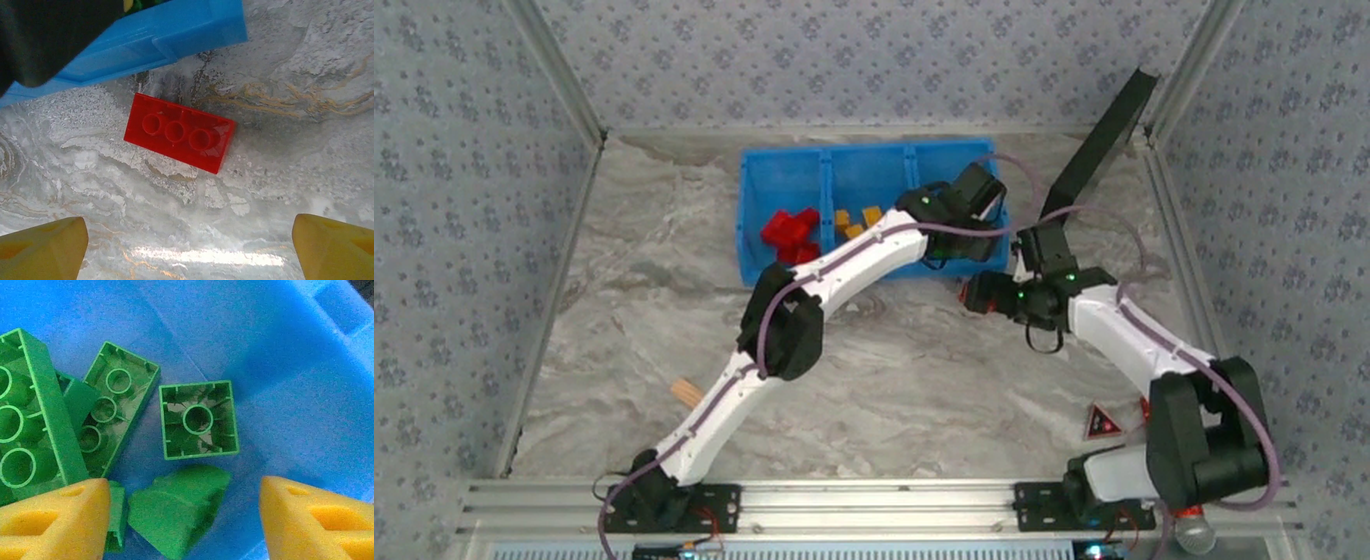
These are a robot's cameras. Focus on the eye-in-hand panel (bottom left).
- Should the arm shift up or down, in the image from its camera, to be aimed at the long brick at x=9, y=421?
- up
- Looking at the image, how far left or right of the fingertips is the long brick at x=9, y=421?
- 2.5 inches left
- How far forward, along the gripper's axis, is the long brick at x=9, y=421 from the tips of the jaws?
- approximately 0.7 inches
